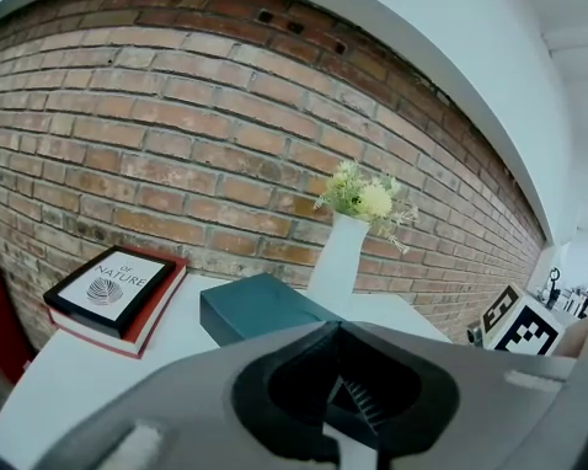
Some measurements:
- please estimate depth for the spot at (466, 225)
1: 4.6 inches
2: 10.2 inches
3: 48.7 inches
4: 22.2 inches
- 4
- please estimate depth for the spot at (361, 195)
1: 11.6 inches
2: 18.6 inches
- 1
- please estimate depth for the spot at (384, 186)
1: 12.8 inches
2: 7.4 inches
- 1
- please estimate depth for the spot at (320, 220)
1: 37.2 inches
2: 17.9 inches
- 2
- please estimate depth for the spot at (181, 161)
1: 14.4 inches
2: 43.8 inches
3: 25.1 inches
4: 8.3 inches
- 1
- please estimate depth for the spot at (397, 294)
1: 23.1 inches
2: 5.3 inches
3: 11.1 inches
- 1
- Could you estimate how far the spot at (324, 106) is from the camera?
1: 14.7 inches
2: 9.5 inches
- 1
